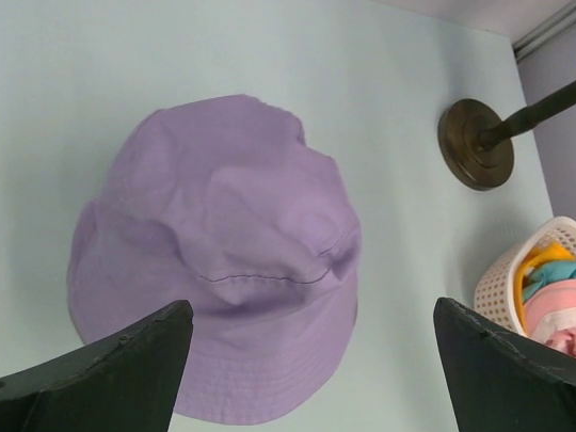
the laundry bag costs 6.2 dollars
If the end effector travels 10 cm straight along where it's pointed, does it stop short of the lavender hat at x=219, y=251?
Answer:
Nope
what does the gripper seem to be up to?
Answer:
it looks like it's reaching down to pick up the soft purple hat.
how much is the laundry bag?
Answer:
6.2 dollars
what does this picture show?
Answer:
a purple fabric hat lies on a pale surface between two dark gripper fingers, with a round dark base and pole and a basket of colorful cloth off to the right.
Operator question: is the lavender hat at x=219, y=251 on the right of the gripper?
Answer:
Nope
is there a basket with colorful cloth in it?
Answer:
yes, there's a pale basket holding colorful cloth at the right edge.
